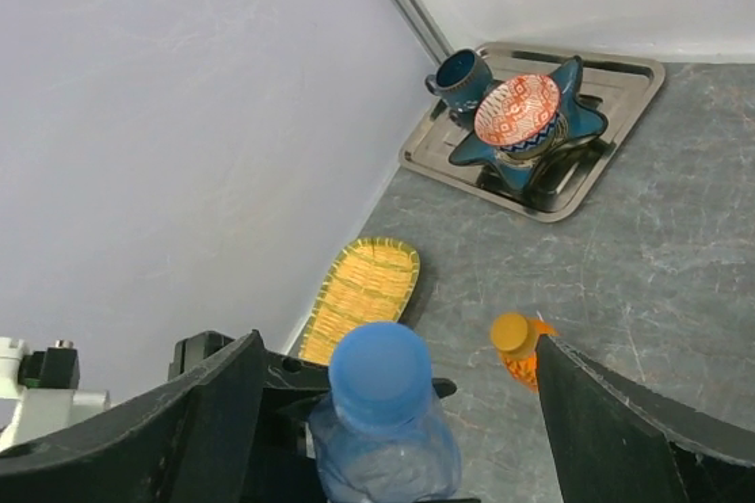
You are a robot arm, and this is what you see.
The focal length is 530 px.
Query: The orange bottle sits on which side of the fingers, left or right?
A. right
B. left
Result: A. right
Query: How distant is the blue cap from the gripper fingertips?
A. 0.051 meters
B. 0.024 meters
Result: B. 0.024 meters
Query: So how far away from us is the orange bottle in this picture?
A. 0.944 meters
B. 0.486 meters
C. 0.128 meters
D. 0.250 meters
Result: B. 0.486 meters
